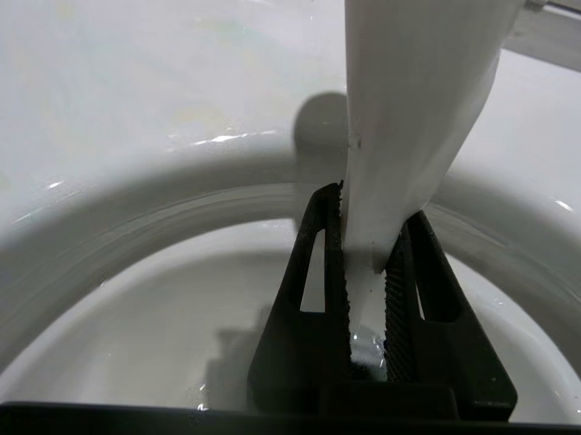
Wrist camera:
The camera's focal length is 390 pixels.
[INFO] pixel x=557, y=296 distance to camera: 14 centimetres.
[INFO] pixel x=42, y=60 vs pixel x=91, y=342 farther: Pixel x=91, y=342.
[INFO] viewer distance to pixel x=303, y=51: 13 centimetres.
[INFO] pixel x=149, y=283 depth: 18 centimetres.
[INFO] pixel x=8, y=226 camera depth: 11 centimetres.
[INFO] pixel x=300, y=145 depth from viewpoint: 12 centimetres.
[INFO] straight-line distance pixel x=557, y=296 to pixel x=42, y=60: 19 centimetres.
